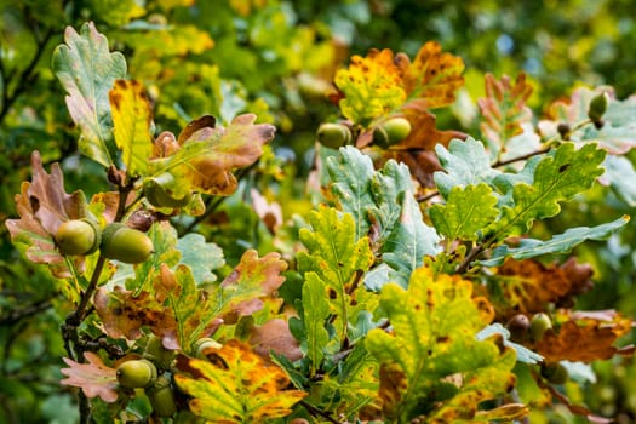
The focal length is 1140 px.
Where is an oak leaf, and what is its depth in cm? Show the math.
Pixel: (212, 154)
Edge pixels: (152, 173), (274, 129)
Apparent span = √((274 - 152)² + (173 - 129)²) = 130 px
Actual span ≈ 6.2 cm
Distance = focal length × actual span / apparent span = 1140 × 6.2 / 130 = 54.4 cm
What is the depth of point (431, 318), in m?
0.507
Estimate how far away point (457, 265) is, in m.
0.584
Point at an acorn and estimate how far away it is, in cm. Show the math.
Pixel: (125, 244)
Edge pixels: (102, 236), (152, 252)
Apparent span = √((152 - 102)² + (252 - 236)²) = 52 px
Actual span ≈ 2.5 cm
Distance = focal length × actual span / apparent span = 1140 × 2.5 / 52 = 54.8 cm
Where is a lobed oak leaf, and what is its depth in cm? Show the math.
Pixel: (90, 87)
Edge pixels: (81, 27), (101, 164)
Apparent span = √((101 - 81)² + (164 - 27)²) = 138 px
Actual span ≈ 6.8 cm
Distance = focal length × actual span / apparent span = 1140 × 6.8 / 138 = 56.2 cm
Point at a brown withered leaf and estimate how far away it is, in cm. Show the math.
Pixel: (45, 216)
Edge pixels: (38, 152), (55, 275)
Apparent span = √((55 - 38)² + (275 - 152)²) = 124 px
Actual span ≈ 6.0 cm
Distance = focal length × actual span / apparent span = 1140 × 6.0 / 124 = 55.2 cm
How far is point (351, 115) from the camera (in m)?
0.728
